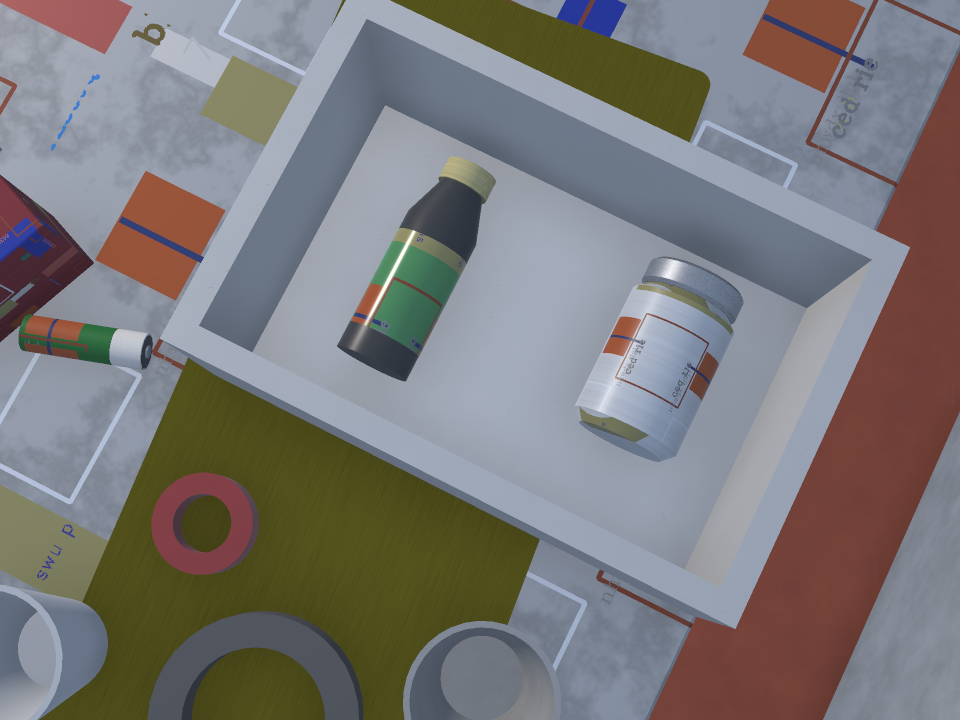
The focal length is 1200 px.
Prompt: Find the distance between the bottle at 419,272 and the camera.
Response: ~0.651 metres

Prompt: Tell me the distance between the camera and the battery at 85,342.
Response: ~0.671 metres

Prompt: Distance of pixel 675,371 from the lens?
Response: ~0.626 metres

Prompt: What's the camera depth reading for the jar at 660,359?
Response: ~0.626 metres

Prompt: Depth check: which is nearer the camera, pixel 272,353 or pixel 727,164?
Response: pixel 727,164

